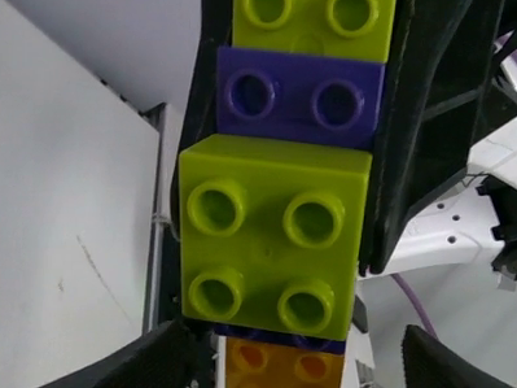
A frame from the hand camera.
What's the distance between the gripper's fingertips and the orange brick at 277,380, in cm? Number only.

3.1

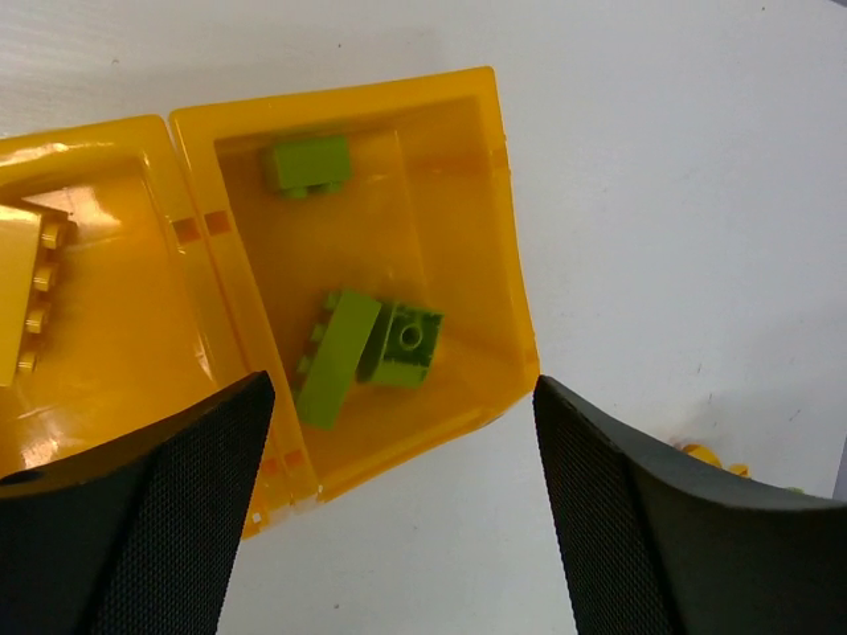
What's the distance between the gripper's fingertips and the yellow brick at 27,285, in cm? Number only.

13.9

